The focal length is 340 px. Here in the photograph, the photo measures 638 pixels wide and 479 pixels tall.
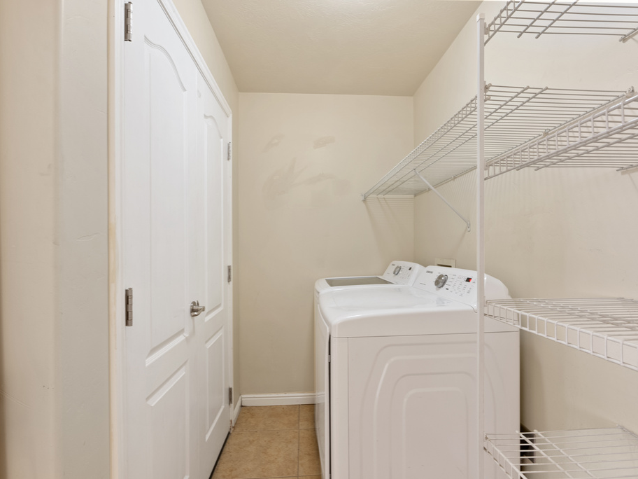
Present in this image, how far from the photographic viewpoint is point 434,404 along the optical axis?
49.1 inches

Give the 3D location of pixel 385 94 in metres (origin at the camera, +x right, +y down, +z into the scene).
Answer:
(0.52, -1.13, 2.63)

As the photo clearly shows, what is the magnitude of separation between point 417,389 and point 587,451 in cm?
51

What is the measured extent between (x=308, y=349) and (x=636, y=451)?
6.44 ft

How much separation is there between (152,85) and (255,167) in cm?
144

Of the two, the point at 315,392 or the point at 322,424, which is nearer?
the point at 322,424

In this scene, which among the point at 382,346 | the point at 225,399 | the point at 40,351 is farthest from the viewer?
the point at 225,399

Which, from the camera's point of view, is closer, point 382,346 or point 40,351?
point 40,351

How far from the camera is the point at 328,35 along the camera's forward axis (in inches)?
75.1

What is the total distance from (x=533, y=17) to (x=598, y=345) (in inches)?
48.9

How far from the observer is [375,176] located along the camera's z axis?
8.67 ft

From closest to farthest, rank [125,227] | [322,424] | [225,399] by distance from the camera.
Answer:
[125,227], [322,424], [225,399]

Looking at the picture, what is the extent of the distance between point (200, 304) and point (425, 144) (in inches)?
49.2

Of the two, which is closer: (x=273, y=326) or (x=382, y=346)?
(x=382, y=346)

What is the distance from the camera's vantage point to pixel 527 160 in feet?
2.66

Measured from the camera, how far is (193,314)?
1468 mm

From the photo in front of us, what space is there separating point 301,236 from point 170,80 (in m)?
1.49

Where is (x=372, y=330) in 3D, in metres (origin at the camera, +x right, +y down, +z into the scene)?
(0.20, 0.33, 1.24)

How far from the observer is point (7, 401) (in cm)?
69

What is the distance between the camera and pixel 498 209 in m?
1.55

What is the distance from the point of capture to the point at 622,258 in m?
0.96

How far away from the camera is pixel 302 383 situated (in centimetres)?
258

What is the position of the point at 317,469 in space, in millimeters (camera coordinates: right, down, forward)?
(-4, 1230, 1812)
